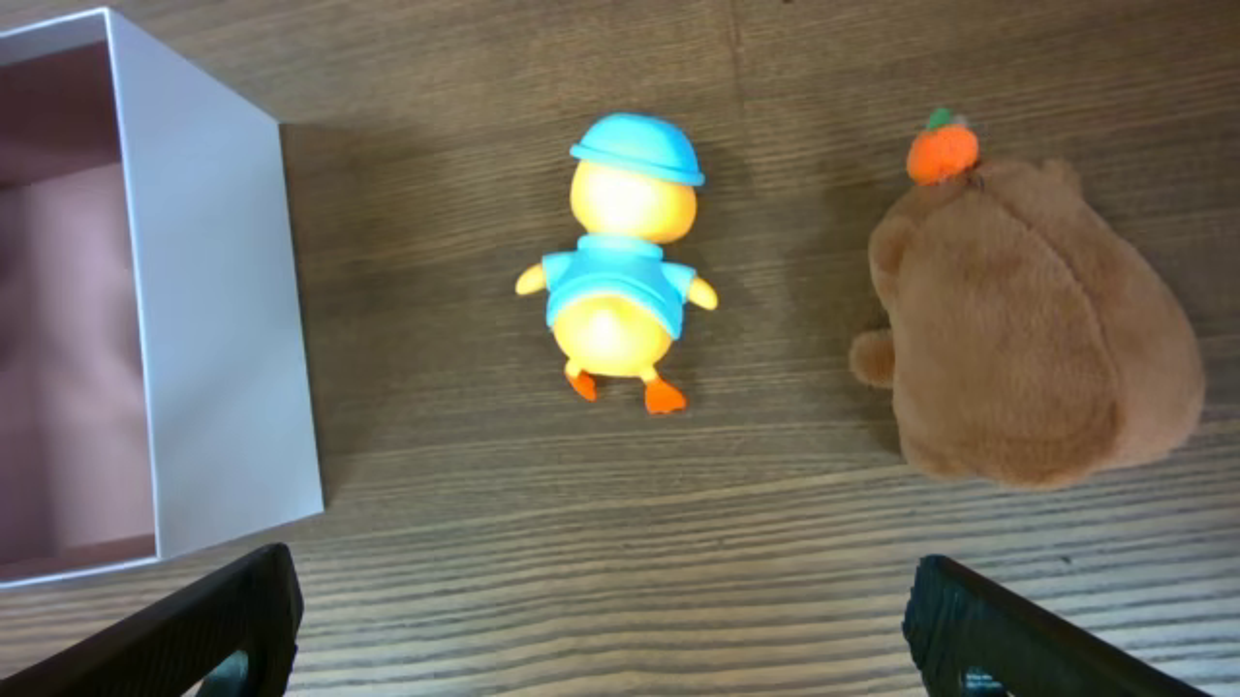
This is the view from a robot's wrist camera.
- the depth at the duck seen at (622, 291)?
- 22.8 centimetres.
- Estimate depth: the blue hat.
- 23.7 centimetres.
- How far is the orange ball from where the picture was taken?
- 22.0 centimetres.
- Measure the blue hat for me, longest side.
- 4.3 centimetres.
